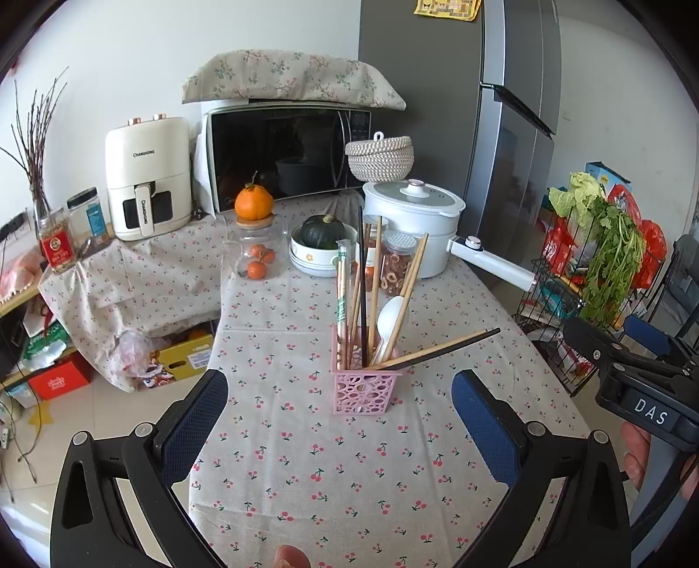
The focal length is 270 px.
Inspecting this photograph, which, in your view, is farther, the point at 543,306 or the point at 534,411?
the point at 543,306

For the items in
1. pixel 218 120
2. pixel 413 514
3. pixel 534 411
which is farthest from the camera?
pixel 218 120

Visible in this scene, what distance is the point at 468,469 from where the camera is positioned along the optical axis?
10.24 inches

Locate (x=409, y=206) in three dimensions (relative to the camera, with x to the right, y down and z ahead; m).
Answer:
(0.130, -0.170, 0.482)

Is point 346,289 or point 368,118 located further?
point 368,118

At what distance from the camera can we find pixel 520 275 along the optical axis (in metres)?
0.459

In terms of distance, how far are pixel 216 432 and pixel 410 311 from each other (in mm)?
404

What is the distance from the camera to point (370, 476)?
0.865 feet

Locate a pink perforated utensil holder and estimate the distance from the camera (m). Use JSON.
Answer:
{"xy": [365, 389], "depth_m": 0.299}

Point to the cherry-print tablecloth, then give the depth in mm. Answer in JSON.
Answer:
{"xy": [306, 472], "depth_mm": 265}

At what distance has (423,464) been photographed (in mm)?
274

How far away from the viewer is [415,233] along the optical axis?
0.514 metres

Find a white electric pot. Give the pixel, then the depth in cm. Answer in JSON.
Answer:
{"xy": [411, 218], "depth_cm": 49.6}

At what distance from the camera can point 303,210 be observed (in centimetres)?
75.3

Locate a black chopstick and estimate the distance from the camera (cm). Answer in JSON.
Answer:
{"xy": [361, 284], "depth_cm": 31.4}

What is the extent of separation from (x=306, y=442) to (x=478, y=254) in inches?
18.85

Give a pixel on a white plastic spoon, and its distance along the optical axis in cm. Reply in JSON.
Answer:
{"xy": [389, 323], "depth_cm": 30.0}

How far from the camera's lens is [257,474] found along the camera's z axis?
0.255 metres

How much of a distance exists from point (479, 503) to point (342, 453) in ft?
0.619

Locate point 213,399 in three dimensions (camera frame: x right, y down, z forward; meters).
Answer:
(-0.052, 0.042, 0.094)

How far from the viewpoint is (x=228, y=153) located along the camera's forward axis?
0.501m

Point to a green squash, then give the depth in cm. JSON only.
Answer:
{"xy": [321, 244], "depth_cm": 55.9}

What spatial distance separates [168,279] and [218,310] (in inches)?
6.72
